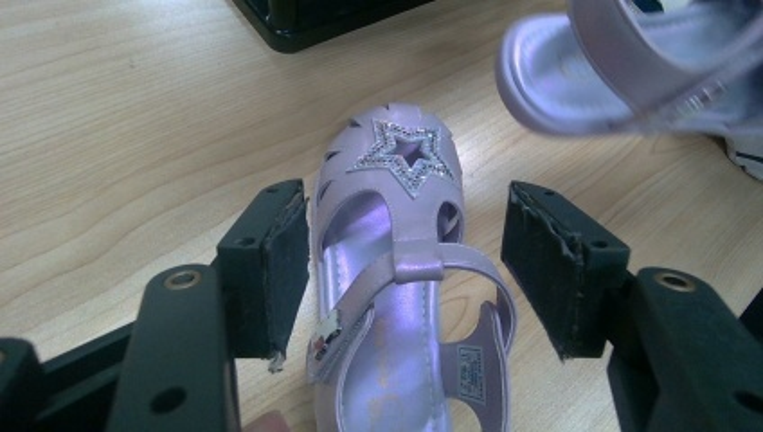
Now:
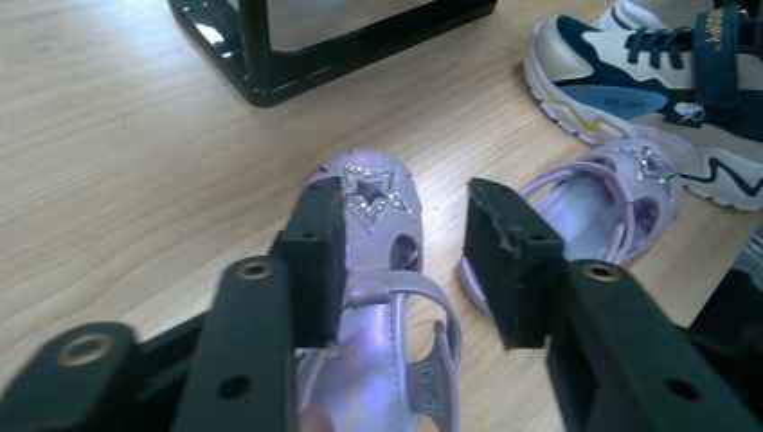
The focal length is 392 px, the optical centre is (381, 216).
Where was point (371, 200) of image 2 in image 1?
[412, 161]
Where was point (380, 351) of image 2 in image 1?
[412, 329]
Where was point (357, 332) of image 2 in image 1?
[389, 306]
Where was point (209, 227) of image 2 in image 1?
[226, 183]
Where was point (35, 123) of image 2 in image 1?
[31, 55]
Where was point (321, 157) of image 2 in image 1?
[352, 110]
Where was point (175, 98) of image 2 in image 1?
[188, 36]
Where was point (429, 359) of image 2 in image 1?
[469, 341]
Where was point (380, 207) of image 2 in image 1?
[422, 170]
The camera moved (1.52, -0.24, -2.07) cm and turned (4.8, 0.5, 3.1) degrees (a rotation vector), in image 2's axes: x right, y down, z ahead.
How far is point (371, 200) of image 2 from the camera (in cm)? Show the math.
Same point in image 1: (412, 161)
Lens distortion: small
With the camera's turn undone = (412, 161) rotated by (-4.8, -0.5, -3.1) degrees = (406, 193)
Disparity in x = 406 − 371 = 35 px
Pixels from centre = 406 − 381 = 25 px
Depth = (focal length × move right − pixels from centre × move ahead) ÷ disparity = (392 × 1.52 − 25 × (-2.07)) ÷ 35 = (595.84 − (-51.75)) ÷ 35 = 647.59 ÷ 35 = 18.5 cm
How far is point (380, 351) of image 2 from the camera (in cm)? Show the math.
Same point in image 1: (412, 329)
Lens distortion: small
With the camera's turn undone = (412, 329) rotated by (-4.8, -0.5, -3.1) degrees = (417, 364)
Disparity in x = 417 − 380 = 37 px
Pixels from centre = 417 − 381 = 36 px
Depth = (focal length × move right − pixels from centre × move ahead) ÷ disparity = (392 × 1.52 − 36 × (-2.07)) ÷ 37 = (595.84 − (-74.52)) ÷ 37 = 670.36 ÷ 37 = 18.1 cm
